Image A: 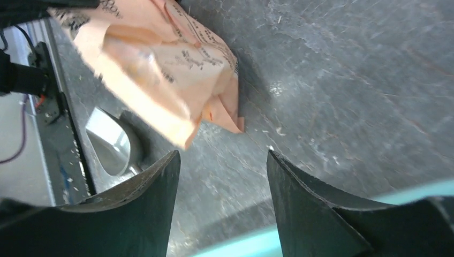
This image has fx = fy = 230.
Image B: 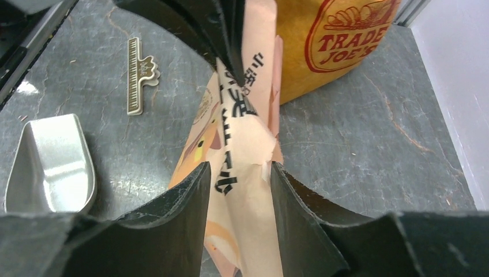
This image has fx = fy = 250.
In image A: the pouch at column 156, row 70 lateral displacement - 50 mm to the left
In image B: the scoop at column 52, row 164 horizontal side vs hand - left
